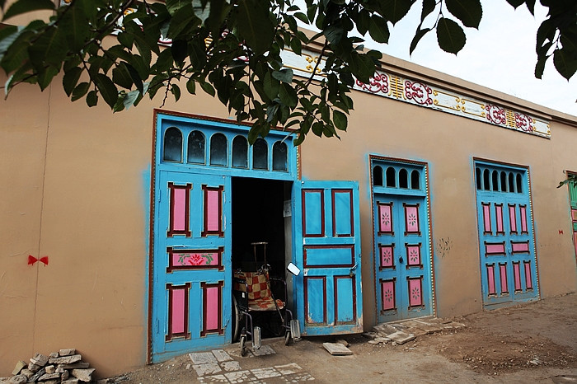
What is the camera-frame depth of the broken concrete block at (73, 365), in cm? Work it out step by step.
Opposite edges: (58, 366), (90, 364)
Physical span across the line of sight ≈ 28.6 cm
Span in the image = √((90 - 58)² + (366 - 364)²) = 32 px
Focal length ≈ 400 px
Depth = focal length · physical span / span in the image = 400 · 28.6 / 32 = 357.5 cm
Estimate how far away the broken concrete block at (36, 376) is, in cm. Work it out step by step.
Opposite edges: (28, 382), (44, 368)
Physical span across the line of sight ≈ 18.7 cm
Span in the image = √((44 - 28)² + (382 - 368)²) = 21 px
Depth = focal length · physical span / span in the image = 400 · 18.7 / 21 = 356.2 cm
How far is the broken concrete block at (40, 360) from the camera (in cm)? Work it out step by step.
Opposite edges: (30, 358), (46, 363)
Physical span across the line of sight ≈ 14.8 cm
Span in the image = √((46 - 30)² + (363 - 358)²) = 17 px
Depth = focal length · physical span / span in the image = 400 · 14.8 / 17 = 348.2 cm
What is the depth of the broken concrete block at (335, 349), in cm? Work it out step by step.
Opposite edges: (322, 344), (352, 354)
Physical span across the line of sight ≈ 37.0 cm
Span in the image = √((352 - 322)² + (354 - 344)²) = 32 px
Depth = focal length · physical span / span in the image = 400 · 37.0 / 32 = 462.5 cm
